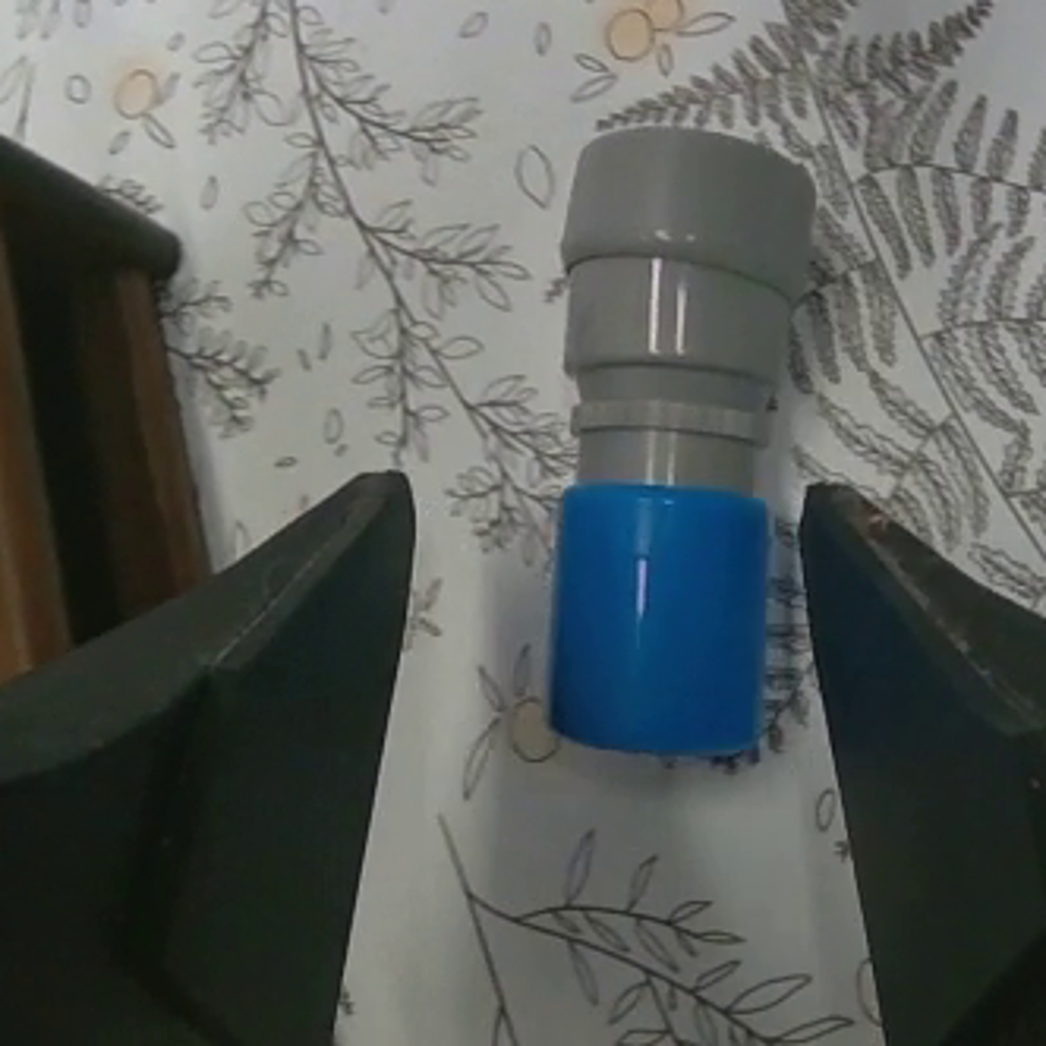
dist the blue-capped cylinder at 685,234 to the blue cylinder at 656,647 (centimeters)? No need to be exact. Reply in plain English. A string stretched from the blue-capped cylinder at 685,234 to the blue cylinder at 656,647 would measure 5 centimeters.
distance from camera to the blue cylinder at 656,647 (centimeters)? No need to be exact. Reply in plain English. The z-distance from the camera to the blue cylinder at 656,647 is 14 centimeters.
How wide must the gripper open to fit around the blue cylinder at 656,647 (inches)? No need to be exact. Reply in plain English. The blue cylinder at 656,647 measures 1 inch across.
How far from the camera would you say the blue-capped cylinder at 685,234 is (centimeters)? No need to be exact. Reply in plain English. The camera is separated from the blue-capped cylinder at 685,234 by 15 centimeters.
